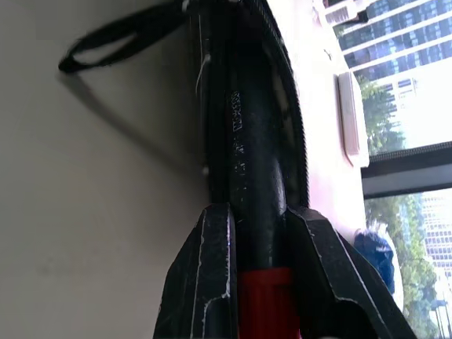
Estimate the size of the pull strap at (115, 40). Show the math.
Real size ≈ 6.1 cm
Endpoints: (59, 67), (197, 4)
Size in pixels = √((197 − 59)² + (67 − 4)²) = 152 px
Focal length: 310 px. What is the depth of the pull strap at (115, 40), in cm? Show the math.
Depth = focal length × real size ÷ size in pixels = 310 × 6.1 ÷ 152 = 12.4 cm
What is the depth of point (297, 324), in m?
0.08
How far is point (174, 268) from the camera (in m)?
0.07
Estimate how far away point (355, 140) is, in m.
0.51
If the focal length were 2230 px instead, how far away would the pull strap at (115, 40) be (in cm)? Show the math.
Depth = focal length × real size ÷ size in pixels = 2230 × 6.1 ÷ 152 = 89.5 cm
